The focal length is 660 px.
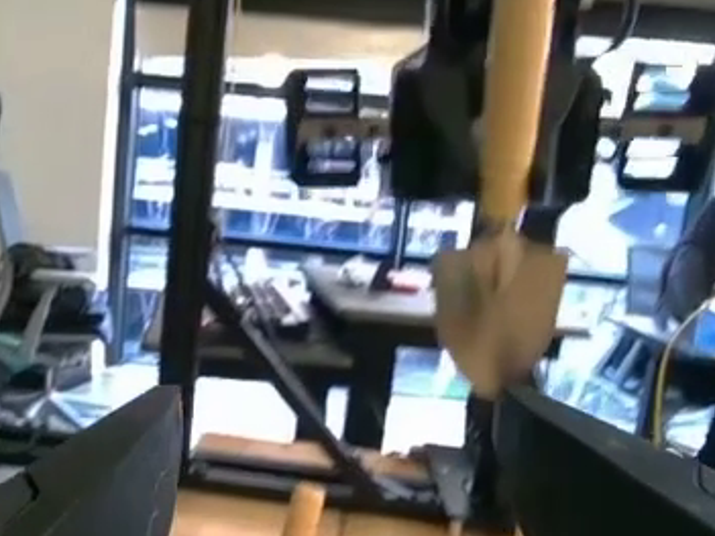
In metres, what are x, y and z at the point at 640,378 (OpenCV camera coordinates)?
(1.154, 0.456, 2.821)

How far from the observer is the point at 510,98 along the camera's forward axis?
0.214 meters

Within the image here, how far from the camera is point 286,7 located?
3809mm

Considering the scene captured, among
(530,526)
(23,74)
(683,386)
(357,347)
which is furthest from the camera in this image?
(23,74)

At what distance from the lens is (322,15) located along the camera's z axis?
380.6cm

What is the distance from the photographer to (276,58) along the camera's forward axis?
3.831 m

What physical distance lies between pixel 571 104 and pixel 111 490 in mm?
253

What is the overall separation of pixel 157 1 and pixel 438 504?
3704mm

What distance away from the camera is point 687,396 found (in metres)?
2.672

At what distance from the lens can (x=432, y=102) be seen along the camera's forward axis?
27.6 cm

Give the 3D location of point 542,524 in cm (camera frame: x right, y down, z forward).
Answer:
(2.5, 3.5, 9.2)

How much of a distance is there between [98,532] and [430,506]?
2.285 feet

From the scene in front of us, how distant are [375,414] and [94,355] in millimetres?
2547

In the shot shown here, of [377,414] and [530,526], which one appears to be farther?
[377,414]

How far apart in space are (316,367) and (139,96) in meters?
3.141

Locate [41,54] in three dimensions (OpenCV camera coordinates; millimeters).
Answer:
(-1632, -1107, 3284)

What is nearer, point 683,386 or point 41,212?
point 683,386

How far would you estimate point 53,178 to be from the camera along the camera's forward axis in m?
3.359

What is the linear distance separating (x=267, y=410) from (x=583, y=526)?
0.972 metres

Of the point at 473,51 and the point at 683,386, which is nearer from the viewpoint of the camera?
the point at 473,51

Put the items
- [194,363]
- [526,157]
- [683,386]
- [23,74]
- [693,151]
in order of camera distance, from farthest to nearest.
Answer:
[23,74], [683,386], [194,363], [693,151], [526,157]

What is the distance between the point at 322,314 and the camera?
52.50 inches

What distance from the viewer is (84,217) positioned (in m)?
3.416
